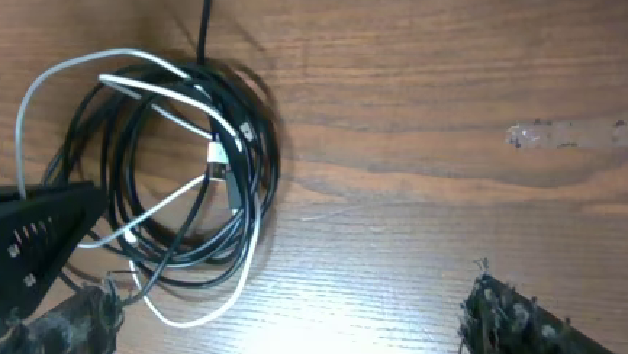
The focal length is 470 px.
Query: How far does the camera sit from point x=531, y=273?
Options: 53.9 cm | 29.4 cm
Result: 29.4 cm
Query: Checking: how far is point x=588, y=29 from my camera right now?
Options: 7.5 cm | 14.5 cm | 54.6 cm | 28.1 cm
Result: 28.1 cm
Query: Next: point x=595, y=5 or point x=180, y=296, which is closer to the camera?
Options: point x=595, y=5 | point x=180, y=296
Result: point x=595, y=5
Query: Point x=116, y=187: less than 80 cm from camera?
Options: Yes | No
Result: Yes
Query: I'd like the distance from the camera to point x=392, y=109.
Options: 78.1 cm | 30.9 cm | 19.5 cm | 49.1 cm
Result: 30.9 cm
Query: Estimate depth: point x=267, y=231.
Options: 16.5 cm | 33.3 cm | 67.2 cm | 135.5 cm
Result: 33.3 cm
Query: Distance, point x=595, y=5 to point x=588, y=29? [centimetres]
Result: 1.4 cm
